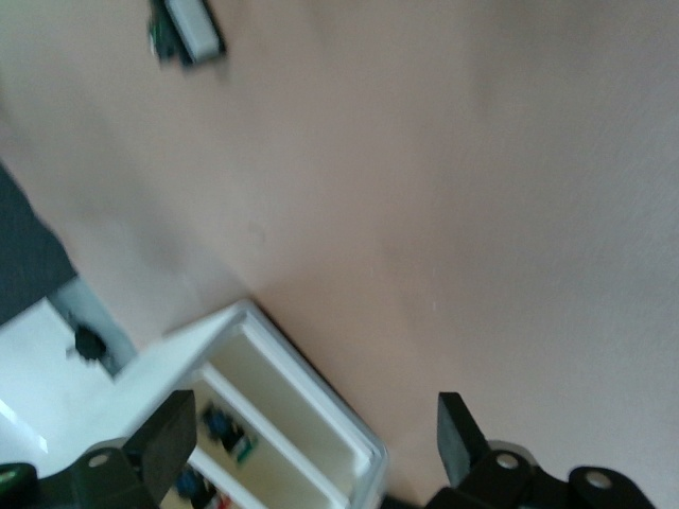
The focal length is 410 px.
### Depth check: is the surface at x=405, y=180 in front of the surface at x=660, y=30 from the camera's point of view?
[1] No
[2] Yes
1

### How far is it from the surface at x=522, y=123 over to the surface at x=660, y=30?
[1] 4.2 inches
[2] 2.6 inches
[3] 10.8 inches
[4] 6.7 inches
2

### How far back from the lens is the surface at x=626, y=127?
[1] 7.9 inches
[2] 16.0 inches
1

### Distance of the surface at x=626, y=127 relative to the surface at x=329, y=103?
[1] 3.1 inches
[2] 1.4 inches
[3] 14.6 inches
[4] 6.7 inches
4

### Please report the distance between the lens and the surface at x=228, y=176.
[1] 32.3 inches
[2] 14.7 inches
2

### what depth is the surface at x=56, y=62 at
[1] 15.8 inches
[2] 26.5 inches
1

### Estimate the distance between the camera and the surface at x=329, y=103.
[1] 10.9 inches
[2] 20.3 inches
1

